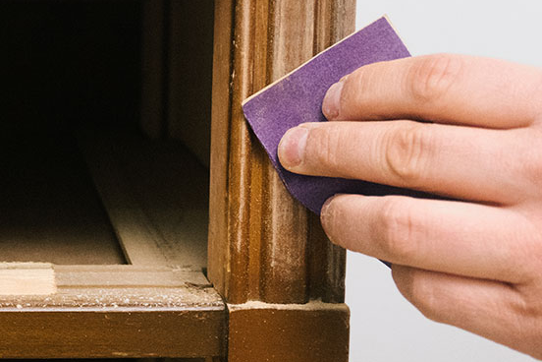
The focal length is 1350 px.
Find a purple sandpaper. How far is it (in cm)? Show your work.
Location: (308, 105)
Opposite edges: (283, 180), (381, 17)
Size in the image = √((381 − 283)² + (180 − 17)²) = 190 px
Actual size ≈ 6.1 cm
Distance = focal length × actual size ÷ size in the image = 1350 × 6.1 ÷ 190 = 43.3 cm
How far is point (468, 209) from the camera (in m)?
0.394
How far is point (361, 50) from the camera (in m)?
0.435
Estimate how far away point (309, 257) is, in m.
0.442
